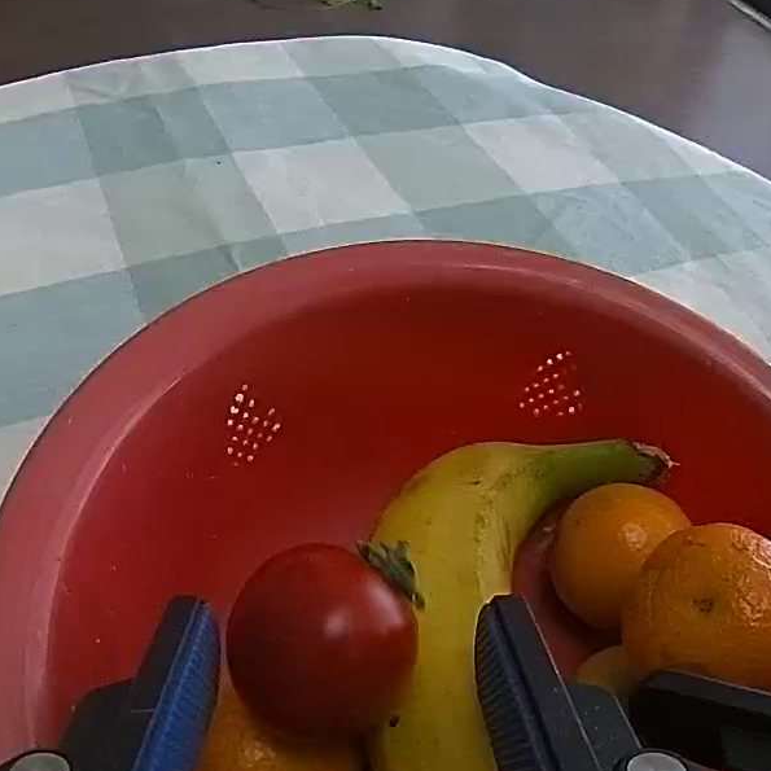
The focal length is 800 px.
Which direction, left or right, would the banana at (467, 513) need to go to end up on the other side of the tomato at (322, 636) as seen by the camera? left
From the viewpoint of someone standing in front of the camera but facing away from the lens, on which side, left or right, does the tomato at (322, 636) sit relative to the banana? left
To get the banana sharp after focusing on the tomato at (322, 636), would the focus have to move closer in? no
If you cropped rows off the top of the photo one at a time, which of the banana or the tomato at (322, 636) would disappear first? the banana
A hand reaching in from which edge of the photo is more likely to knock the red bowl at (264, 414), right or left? left
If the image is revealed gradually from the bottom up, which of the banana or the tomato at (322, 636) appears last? the banana
